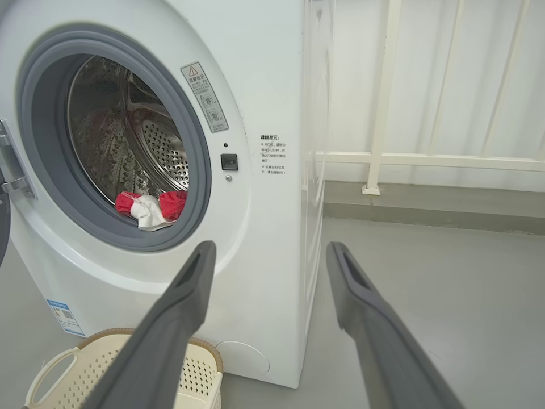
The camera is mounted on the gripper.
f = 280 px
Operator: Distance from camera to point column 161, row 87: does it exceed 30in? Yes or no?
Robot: no
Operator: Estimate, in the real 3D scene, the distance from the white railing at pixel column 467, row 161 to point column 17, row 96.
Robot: Looks like 1253mm.
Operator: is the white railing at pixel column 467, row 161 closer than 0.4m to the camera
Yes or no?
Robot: no
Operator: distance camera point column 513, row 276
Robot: I'd estimate 781mm.
